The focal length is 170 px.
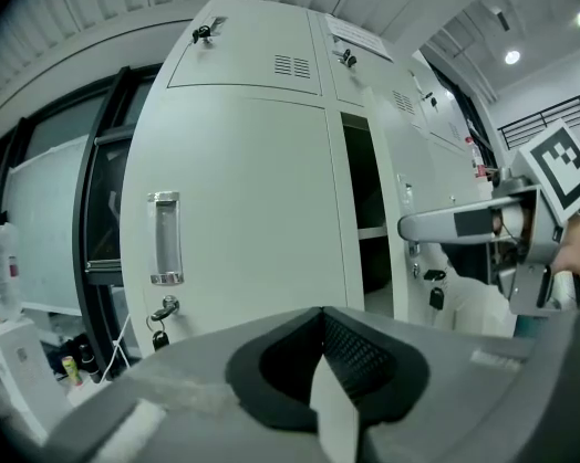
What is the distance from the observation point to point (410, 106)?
0.29 m

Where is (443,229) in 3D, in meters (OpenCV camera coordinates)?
(0.119, 0.000, 0.098)

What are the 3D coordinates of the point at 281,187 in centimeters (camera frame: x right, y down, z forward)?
(-1.1, -5.6, 20.9)

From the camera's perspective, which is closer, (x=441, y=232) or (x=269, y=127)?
(x=441, y=232)

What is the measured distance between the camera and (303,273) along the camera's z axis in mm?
207

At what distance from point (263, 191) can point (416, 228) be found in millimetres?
171

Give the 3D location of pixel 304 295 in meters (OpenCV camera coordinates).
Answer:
(0.017, 0.081, 0.205)

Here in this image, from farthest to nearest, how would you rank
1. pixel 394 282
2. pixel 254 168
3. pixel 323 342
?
pixel 254 168, pixel 394 282, pixel 323 342

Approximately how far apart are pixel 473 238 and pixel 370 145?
0.24 metres

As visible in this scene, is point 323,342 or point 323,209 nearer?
point 323,342

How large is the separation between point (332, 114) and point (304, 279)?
0.26 m

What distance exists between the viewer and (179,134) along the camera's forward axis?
7.30 inches

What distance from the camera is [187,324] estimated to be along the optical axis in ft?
0.57

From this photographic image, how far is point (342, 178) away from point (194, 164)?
0.20m

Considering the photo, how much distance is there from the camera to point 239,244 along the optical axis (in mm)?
194

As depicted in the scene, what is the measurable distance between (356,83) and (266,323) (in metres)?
0.42

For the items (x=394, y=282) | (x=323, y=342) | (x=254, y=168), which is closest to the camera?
(x=323, y=342)

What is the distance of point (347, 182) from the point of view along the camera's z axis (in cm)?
23.0

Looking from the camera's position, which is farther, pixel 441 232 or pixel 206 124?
pixel 206 124

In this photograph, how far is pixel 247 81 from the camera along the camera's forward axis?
20.9 cm

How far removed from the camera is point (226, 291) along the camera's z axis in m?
0.19

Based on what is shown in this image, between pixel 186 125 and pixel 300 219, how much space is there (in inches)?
7.88

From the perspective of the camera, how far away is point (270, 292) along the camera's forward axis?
0.645ft
